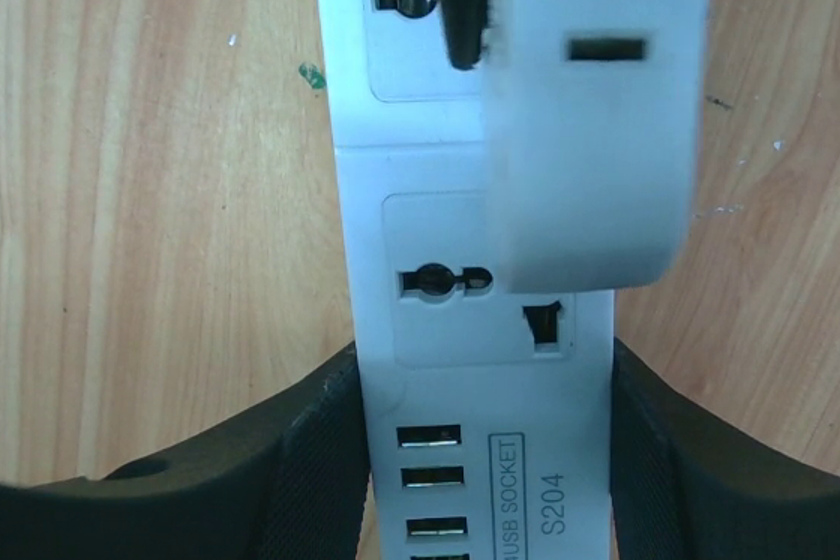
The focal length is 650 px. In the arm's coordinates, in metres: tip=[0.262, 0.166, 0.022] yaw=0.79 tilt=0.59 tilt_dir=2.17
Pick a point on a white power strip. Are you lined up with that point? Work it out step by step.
White power strip: pixel (485, 359)
Going straight down, the gripper lands at: (491, 349)
Offset right in the picture ≈ -0.004 m
Offset up in the picture ≈ 0.013 m
Picture right, in the arm's axes = (cos(yaw), sin(yaw)) = (cos(0.79), sin(0.79)) = (0.704, 0.710)
Picture up, in the arm's axes = (-sin(yaw), cos(yaw)) = (-0.710, 0.704)
Move = offset right * picture right + offset up * picture up = -0.004 * (0.704, 0.710) + 0.013 * (-0.710, 0.704) = (-0.012, 0.006) m
Goal = tip + move = (0.262, 0.166) + (-0.012, 0.006) = (0.250, 0.172) m
Length of the move = sqrt((-0.012)^2 + 0.006^2) = 0.013 m
Lined up (within 0.02 m)? 0.013 < 0.02, so yes
